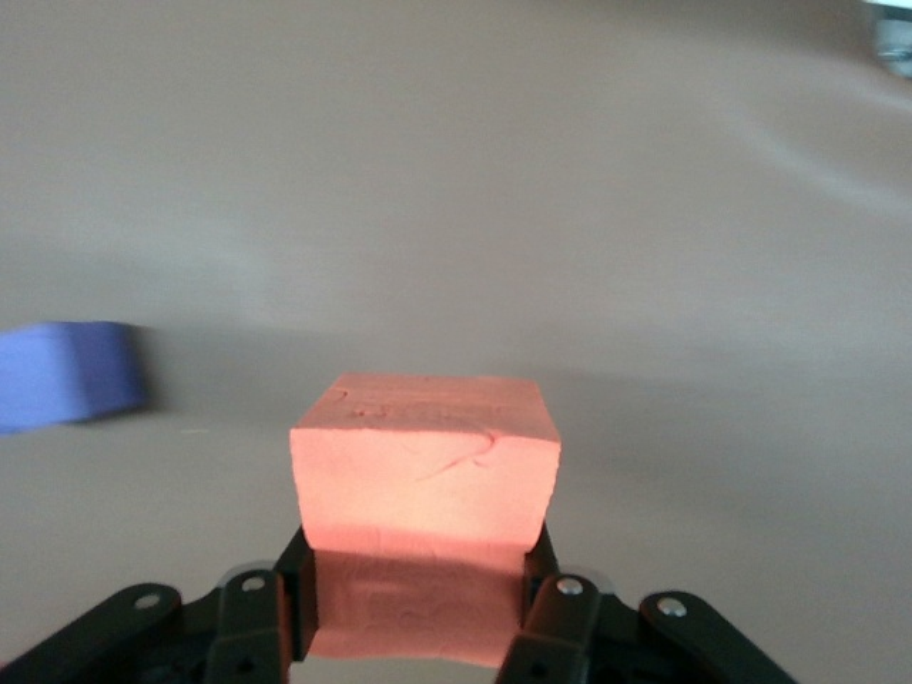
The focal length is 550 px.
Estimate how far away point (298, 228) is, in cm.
37.2
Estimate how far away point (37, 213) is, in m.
0.373
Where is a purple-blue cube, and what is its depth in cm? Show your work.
Pixel: (64, 371)
Opposite edges: (57, 323), (74, 421)
Size in the image = sqrt((74 - 57)^2 + (421 - 323)^2) = 99 px
Physical size ≈ 5.9 cm
Depth = focal length * physical size / size in the image = 550 * 5.9 / 99 = 32.8 cm
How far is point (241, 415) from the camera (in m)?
0.383
